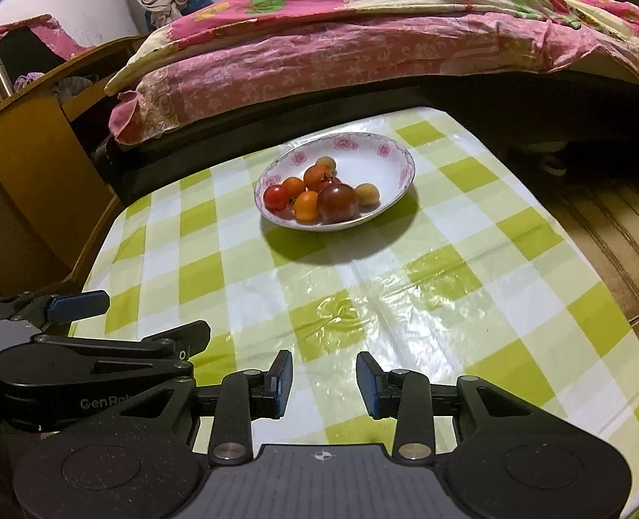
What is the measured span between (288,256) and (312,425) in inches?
6.85

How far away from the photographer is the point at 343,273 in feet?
0.970

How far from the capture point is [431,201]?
0.330m

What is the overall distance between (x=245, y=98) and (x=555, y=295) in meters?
0.476

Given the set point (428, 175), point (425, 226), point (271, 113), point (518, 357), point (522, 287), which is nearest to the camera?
point (518, 357)

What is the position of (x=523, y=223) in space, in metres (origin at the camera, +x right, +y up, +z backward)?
(0.210, 0.040, -0.275)

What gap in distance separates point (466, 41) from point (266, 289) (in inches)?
19.74

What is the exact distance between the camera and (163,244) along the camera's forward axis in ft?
1.267

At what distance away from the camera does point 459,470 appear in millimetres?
44

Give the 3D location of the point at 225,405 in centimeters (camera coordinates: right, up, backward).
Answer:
(-2.4, -3.7, -7.2)

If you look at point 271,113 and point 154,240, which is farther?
point 271,113

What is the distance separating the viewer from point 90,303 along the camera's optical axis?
0.594ft

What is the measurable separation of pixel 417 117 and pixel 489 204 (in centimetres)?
21.8

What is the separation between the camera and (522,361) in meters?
0.195

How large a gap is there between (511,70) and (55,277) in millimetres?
1181

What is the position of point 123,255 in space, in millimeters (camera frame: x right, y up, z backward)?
(-283, 10, -392)

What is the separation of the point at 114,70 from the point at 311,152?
3.997 feet

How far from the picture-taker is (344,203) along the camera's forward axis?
0.992 feet

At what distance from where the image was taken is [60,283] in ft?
2.157

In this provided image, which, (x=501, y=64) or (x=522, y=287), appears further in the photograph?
(x=501, y=64)

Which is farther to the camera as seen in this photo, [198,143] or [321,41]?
[198,143]

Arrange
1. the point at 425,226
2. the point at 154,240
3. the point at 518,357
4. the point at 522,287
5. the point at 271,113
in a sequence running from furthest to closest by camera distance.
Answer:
1. the point at 271,113
2. the point at 154,240
3. the point at 425,226
4. the point at 522,287
5. the point at 518,357

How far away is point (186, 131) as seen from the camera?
465mm
